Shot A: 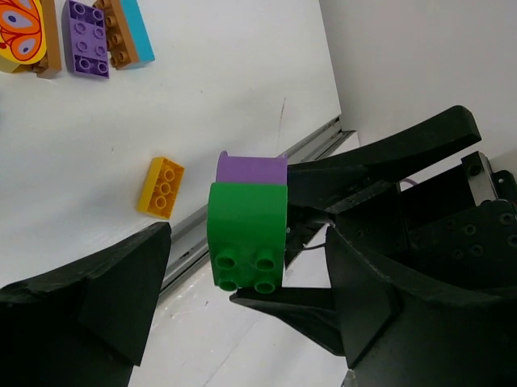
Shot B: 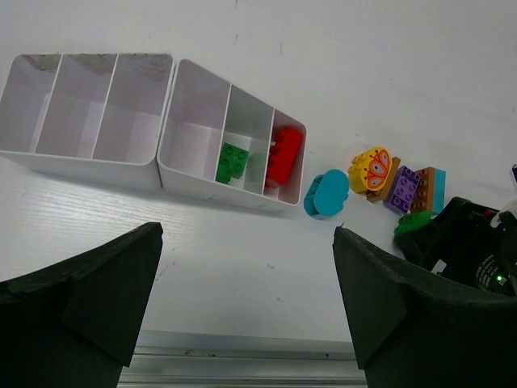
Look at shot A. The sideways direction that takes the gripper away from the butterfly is right.
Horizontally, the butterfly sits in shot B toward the right.
